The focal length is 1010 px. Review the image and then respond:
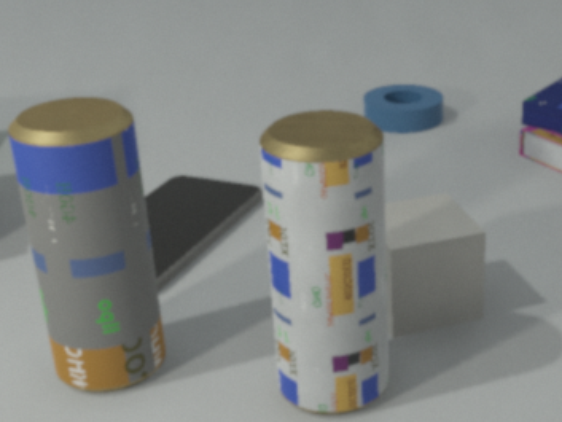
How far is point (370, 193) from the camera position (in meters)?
0.424

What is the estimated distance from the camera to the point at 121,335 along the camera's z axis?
485 millimetres

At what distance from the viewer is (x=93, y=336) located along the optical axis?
1.582 feet

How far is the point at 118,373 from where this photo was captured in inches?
19.40

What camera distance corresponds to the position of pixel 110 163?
0.453 meters
